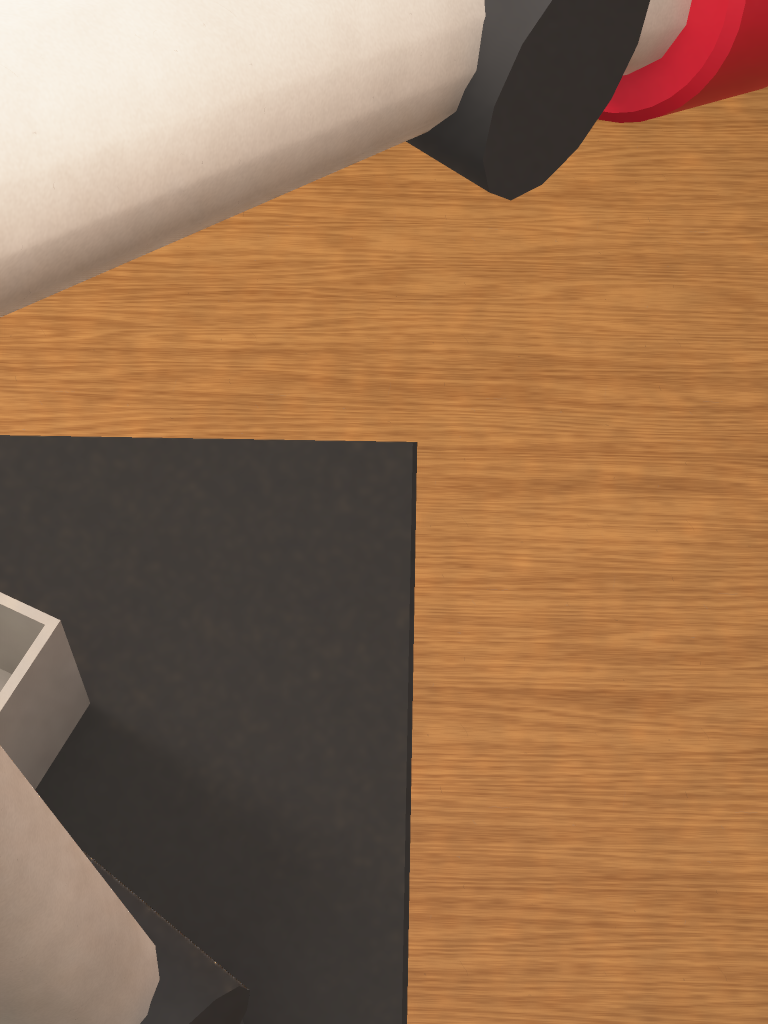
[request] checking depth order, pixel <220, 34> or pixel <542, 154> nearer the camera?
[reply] pixel <220, 34>
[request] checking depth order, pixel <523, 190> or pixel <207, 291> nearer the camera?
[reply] pixel <523, 190>
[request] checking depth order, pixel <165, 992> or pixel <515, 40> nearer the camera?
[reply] pixel <515, 40>
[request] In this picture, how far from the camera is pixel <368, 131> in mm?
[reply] 348
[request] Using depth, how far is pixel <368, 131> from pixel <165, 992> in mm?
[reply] 273
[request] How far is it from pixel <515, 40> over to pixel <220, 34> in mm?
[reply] 93
